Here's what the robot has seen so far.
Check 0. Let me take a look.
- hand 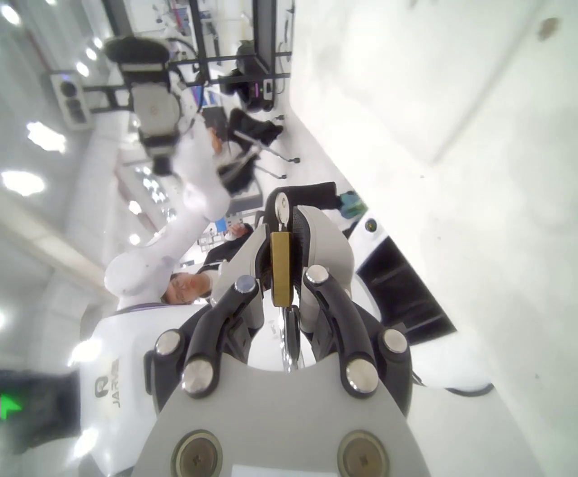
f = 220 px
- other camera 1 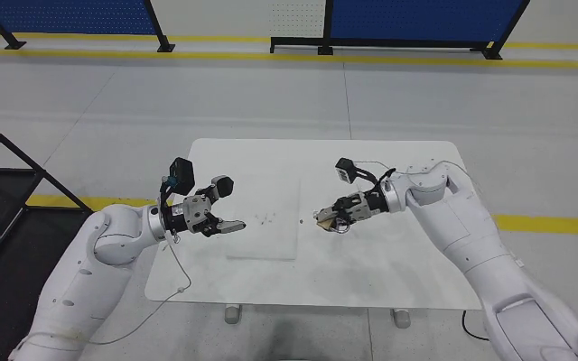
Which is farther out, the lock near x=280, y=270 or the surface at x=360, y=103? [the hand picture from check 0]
Farther: the surface at x=360, y=103
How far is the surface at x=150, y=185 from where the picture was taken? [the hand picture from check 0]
It's 451.0 centimetres away.
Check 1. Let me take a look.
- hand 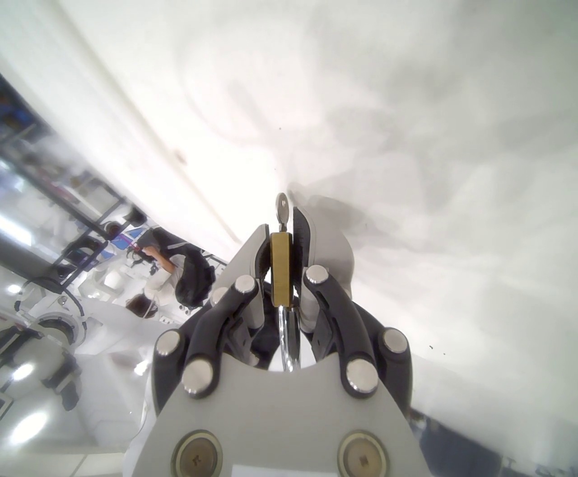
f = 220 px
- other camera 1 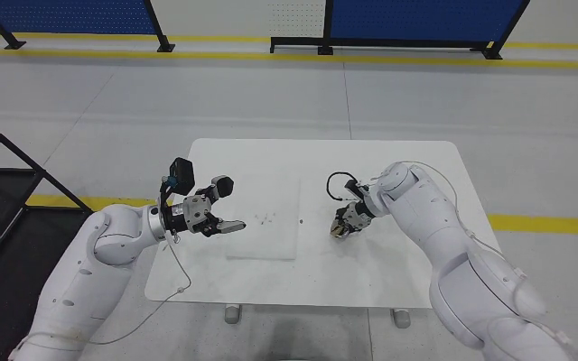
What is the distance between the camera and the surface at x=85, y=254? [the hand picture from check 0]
I'd say 349.6 centimetres.
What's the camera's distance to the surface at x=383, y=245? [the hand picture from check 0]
Looks like 71.3 centimetres.
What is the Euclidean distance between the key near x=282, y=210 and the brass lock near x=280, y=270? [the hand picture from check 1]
Roughly 3.2 centimetres.
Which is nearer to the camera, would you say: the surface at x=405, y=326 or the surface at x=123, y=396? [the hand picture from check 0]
It's the surface at x=123, y=396.
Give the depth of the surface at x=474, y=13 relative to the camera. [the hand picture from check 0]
The camera is 14.2 centimetres from the surface at x=474, y=13.
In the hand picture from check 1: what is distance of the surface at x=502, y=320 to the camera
About 10.1 centimetres from the camera.
